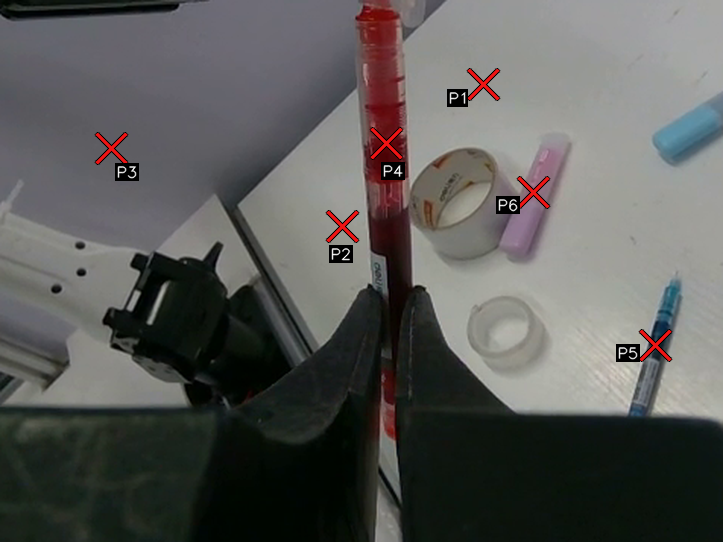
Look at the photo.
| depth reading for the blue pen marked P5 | 356 mm |
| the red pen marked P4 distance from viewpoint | 124 mm |
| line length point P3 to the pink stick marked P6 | 494 mm |
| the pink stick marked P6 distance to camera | 464 mm |
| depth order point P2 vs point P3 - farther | point P3 |
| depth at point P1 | 588 mm |
